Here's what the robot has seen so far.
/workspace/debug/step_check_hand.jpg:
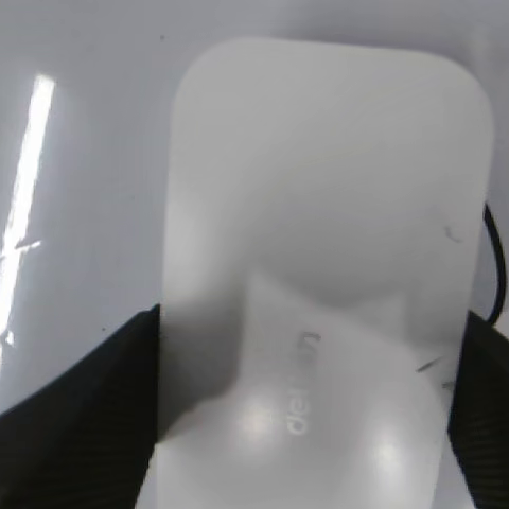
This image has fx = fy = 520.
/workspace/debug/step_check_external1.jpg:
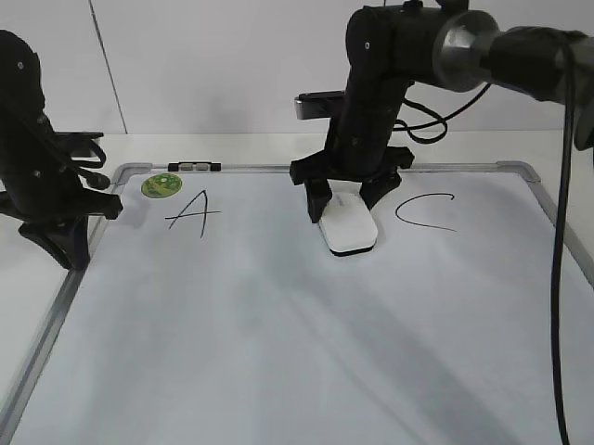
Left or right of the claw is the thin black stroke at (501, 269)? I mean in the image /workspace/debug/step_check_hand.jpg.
right
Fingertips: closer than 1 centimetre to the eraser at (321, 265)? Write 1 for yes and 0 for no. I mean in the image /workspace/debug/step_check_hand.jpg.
0
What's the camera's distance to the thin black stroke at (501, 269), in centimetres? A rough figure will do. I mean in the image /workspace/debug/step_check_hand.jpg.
about 13 centimetres
